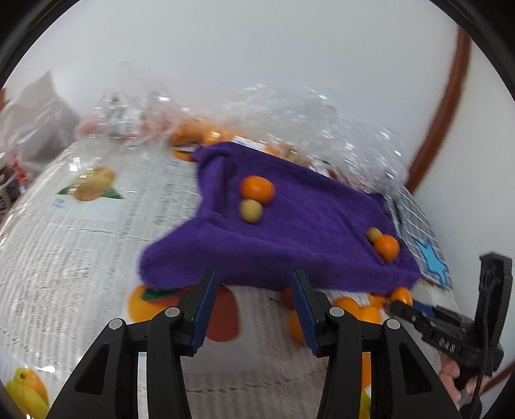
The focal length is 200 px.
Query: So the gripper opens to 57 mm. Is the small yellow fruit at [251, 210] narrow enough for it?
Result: Yes.
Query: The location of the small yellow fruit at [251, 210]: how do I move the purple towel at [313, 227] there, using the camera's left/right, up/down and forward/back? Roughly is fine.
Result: Left: 84 mm / up: 20 mm / back: 51 mm.
